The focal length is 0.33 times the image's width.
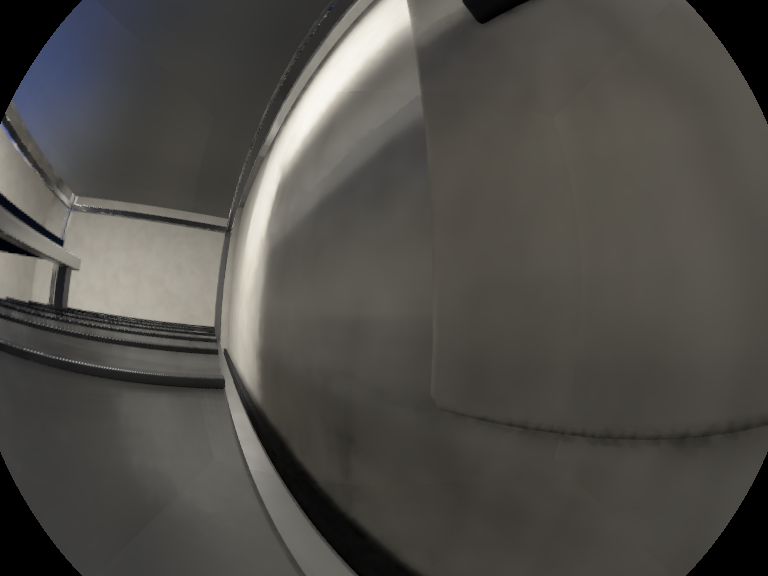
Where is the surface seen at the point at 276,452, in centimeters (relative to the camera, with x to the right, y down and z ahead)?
(-48.7, 74.5, 89.8)

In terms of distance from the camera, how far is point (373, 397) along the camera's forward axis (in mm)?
523

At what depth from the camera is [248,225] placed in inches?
120.37

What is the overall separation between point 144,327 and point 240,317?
2.23 meters

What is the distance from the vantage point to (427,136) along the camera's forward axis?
12.08 inches

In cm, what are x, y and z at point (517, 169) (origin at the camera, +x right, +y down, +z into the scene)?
(12.9, -11.4, 20.1)

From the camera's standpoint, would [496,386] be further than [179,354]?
No

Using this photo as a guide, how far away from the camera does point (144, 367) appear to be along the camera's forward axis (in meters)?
0.17

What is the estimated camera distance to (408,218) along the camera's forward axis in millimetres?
500

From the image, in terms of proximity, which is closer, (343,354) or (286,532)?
(286,532)

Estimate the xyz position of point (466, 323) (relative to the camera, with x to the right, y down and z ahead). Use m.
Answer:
(0.080, 0.035, 0.235)

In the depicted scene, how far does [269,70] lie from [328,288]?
26.16 inches

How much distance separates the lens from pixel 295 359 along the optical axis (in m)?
0.93

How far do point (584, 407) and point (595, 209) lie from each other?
0.15 meters

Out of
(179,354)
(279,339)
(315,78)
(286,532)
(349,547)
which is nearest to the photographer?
(286,532)

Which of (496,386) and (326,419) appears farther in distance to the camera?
(326,419)

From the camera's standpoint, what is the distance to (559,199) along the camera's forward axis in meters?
0.17

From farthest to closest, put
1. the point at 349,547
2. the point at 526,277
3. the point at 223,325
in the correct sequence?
the point at 223,325
the point at 349,547
the point at 526,277

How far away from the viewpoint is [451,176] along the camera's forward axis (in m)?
0.27

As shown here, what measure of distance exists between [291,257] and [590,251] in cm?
112.6

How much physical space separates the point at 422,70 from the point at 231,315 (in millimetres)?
4428

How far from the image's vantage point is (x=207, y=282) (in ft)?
14.00

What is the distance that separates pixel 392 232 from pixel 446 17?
507 mm
